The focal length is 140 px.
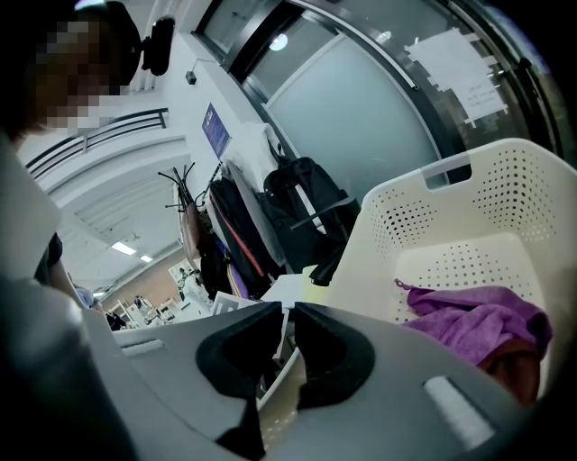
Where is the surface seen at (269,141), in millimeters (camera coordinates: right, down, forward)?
(-94, -457, 598)

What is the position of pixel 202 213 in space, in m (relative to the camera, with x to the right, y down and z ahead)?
(-0.628, -0.148, 0.901)

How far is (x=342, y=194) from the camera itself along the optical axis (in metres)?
0.472

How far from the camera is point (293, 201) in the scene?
1.850ft

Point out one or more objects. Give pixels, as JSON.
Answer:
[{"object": "reddish-brown cloth", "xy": [517, 366]}, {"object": "basket", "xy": [451, 216]}, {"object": "purple towel", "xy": [478, 320]}]

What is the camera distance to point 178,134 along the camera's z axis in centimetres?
128.0

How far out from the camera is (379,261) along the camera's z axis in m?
0.171

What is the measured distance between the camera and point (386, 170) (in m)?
0.727

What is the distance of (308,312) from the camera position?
0.085 metres

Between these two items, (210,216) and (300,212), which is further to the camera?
(210,216)

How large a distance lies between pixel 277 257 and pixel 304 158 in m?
0.476

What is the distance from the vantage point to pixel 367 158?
76.0 centimetres

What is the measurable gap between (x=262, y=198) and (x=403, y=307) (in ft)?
2.156

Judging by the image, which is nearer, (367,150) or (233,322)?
(233,322)

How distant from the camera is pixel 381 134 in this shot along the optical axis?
2.087 ft

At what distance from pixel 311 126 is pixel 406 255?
3.499ft

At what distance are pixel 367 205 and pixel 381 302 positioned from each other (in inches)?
5.56

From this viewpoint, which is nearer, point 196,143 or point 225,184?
point 225,184
